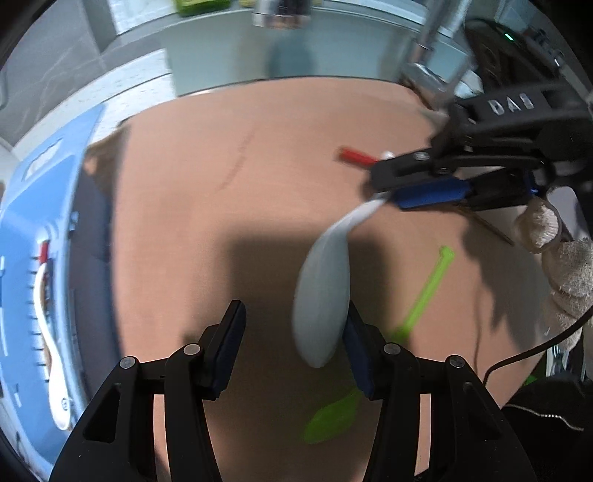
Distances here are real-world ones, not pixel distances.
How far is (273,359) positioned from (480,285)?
18.5 cm

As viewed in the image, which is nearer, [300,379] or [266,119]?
[300,379]

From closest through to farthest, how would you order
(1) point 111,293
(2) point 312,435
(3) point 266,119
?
(2) point 312,435 < (1) point 111,293 < (3) point 266,119

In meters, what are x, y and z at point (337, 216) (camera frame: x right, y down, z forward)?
(0.031, -0.020, 0.156)

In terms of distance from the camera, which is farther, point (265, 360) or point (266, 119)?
point (266, 119)

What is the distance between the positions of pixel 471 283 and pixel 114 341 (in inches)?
11.43

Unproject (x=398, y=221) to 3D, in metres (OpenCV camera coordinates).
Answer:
(0.081, -0.019, 0.160)

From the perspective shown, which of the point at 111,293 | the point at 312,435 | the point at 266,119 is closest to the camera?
the point at 312,435

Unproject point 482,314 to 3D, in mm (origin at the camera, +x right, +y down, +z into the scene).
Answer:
(168, 61, 143)

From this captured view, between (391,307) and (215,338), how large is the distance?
4.46 inches

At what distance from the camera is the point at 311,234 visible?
151mm

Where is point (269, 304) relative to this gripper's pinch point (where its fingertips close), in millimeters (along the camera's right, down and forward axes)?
(-14, 1, 5)

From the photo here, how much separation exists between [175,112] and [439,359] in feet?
1.070

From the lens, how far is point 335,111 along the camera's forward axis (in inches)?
7.52

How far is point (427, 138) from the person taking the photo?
19.5cm

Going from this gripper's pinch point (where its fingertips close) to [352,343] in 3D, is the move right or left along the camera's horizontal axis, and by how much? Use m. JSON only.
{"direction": "right", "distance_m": 0.026}

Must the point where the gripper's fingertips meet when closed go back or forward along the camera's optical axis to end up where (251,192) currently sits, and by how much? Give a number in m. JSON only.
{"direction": "forward", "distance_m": 0.026}

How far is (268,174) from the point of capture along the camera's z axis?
0.533 ft

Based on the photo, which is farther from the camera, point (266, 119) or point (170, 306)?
point (266, 119)

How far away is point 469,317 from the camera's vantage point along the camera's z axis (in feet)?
0.464

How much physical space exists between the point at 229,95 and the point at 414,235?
0.718 feet

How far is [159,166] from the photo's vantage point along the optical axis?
0.162 meters

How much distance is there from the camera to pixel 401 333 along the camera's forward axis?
135 mm

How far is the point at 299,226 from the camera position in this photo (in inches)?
5.97

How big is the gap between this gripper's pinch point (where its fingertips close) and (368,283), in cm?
5.3

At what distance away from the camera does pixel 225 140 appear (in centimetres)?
17.1

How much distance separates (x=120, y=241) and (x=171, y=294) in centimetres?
6.6
